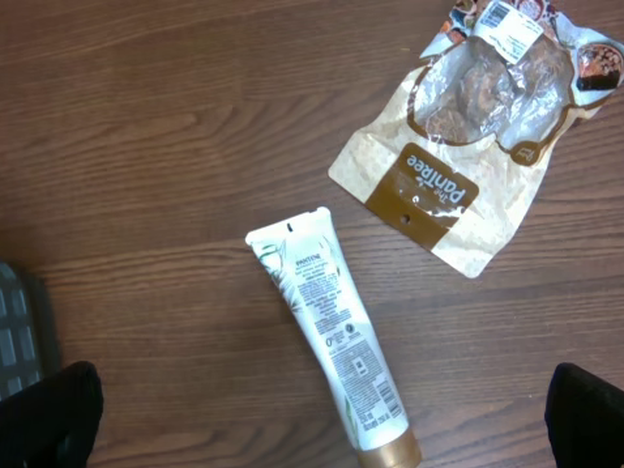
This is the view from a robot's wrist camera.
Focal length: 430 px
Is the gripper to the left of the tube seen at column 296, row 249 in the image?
no
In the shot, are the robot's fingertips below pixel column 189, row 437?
no
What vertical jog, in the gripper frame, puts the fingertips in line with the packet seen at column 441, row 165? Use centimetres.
down by 3.0
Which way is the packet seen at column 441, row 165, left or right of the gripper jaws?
right
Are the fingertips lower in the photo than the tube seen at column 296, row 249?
yes
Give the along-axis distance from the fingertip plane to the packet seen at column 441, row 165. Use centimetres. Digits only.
27.5
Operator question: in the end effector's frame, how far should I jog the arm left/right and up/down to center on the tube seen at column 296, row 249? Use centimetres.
left by 1.8, down by 8.9
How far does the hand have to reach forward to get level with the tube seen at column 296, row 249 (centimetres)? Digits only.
23.5
